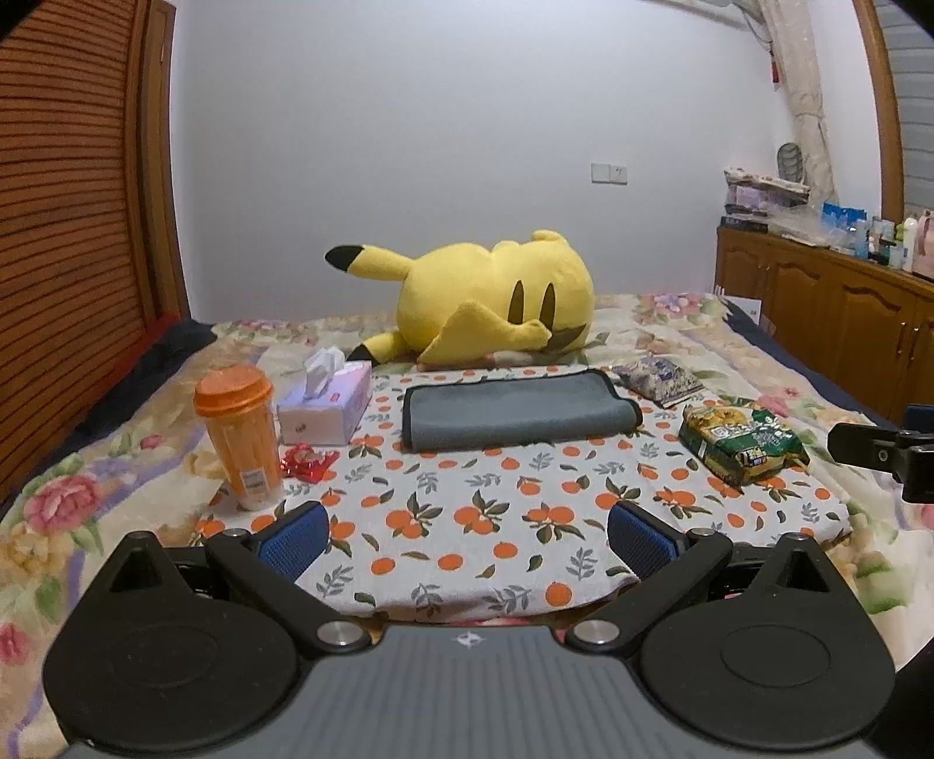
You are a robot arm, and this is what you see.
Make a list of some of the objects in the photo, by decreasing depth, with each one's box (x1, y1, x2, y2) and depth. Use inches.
white light switch: [609, 165, 628, 185], 66.3 in
white light switch: [591, 163, 611, 183], 66.1 in
yellow plush toy: [325, 231, 594, 366], 30.5 in
gray mat: [402, 369, 643, 452], 22.8 in
tissue box: [277, 361, 371, 445], 20.3 in
red snack packet: [280, 443, 339, 484], 18.7 in
green snack bag: [679, 401, 810, 486], 16.7 in
orange cup: [194, 365, 282, 510], 14.0 in

